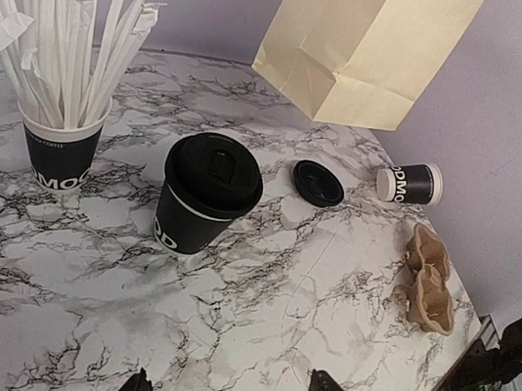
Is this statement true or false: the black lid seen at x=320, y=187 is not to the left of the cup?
true
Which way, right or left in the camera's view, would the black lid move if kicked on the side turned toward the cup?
right
